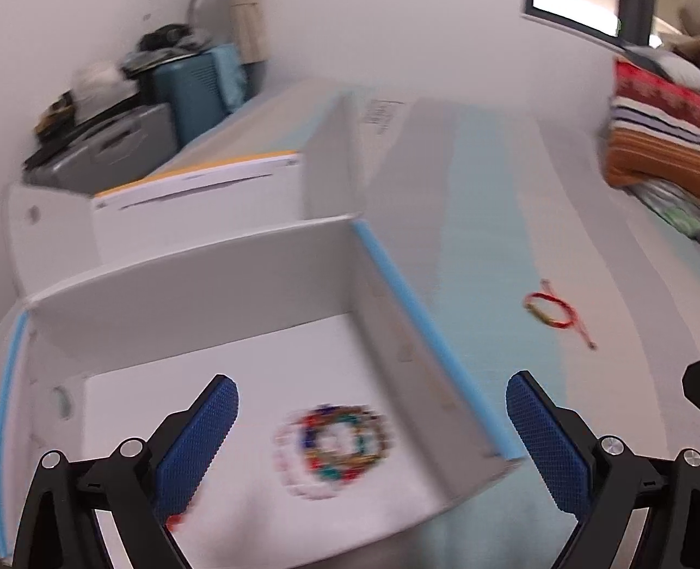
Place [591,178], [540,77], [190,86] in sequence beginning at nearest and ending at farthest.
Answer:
[591,178] < [190,86] < [540,77]

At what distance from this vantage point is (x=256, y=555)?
184 mm

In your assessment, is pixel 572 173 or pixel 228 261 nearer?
pixel 228 261

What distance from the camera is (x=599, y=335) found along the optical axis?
33.0 cm

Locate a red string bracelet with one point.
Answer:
(556,311)

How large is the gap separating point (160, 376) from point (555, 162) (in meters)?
1.001

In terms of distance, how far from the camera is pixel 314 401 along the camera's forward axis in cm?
28.7

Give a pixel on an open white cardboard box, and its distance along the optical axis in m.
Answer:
[194, 279], 0.269 m

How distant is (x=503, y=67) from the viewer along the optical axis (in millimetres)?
919

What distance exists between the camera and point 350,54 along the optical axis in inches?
40.89

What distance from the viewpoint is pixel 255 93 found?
3.943 feet

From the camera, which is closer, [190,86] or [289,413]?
[289,413]

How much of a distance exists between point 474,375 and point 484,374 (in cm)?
1.1

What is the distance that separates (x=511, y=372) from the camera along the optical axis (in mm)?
303

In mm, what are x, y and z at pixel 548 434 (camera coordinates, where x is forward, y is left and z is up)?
(73, -54, -42)

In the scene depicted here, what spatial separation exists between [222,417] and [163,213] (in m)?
0.436

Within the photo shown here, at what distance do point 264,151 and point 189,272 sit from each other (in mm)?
576

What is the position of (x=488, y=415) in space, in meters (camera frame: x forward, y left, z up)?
(0.159, -0.074, -0.070)

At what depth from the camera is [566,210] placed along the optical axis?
1.914 ft
